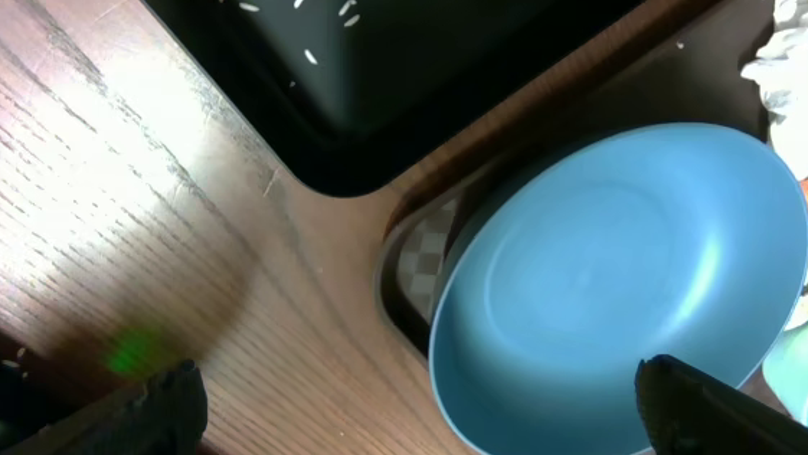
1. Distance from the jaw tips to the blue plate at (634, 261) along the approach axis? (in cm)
16.1 cm forward.
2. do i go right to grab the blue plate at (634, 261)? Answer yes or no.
Yes
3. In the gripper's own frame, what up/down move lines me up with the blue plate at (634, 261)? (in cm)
Go 7.0 cm down.
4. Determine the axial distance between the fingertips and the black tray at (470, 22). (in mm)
Roughly 146 mm.
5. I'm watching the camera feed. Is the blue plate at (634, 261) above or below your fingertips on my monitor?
In the picture, the blue plate at (634, 261) is above the fingertips.
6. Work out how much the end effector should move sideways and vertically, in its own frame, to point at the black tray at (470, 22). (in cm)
You'd move 2.2 cm right and 5.9 cm up.
